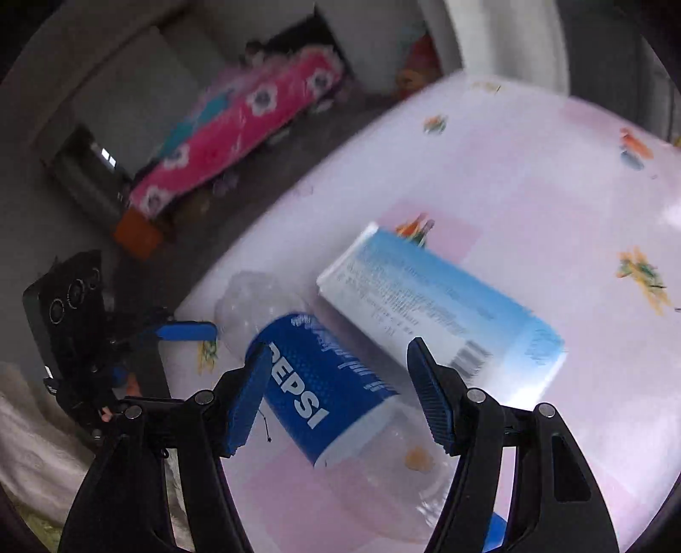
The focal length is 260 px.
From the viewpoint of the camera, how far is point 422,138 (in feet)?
1.119

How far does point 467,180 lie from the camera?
0.875 feet

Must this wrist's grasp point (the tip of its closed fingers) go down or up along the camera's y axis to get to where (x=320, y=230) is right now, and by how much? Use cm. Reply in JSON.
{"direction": "up", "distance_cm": 9.5}

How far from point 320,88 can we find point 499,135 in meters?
1.973

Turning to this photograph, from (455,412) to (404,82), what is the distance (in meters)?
1.329

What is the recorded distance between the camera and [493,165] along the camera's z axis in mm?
263

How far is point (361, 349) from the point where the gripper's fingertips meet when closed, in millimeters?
94

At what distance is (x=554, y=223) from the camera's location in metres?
0.194

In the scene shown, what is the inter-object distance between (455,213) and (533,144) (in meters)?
0.193

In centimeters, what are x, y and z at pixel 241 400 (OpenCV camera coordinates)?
(-3.3, 4.1, 7.9)

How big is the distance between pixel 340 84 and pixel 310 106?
0.339 meters

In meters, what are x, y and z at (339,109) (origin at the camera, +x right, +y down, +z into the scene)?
(0.018, -1.369, 1.796)

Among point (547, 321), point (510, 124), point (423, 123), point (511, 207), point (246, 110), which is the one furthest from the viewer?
point (246, 110)

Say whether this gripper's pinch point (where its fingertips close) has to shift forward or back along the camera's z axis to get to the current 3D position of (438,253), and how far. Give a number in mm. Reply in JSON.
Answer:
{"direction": "forward", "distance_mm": 102}

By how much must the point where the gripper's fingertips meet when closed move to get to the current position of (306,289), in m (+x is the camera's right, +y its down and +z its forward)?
(-0.034, -0.025, 0.145)

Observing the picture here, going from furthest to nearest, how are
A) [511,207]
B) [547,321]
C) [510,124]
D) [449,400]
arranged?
1. [510,124]
2. [511,207]
3. [547,321]
4. [449,400]

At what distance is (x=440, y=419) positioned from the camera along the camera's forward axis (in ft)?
0.245

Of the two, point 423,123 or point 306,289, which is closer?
point 306,289

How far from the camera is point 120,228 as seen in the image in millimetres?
1521

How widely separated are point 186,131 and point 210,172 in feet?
1.395

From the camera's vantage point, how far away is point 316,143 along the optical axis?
1.606 m

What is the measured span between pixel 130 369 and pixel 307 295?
0.187 metres

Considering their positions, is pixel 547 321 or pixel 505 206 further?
pixel 505 206

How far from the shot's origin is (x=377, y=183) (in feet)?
1.050

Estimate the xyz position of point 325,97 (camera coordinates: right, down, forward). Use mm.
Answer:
(-98, -1505, 1794)

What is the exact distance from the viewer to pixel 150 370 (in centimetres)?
16.3
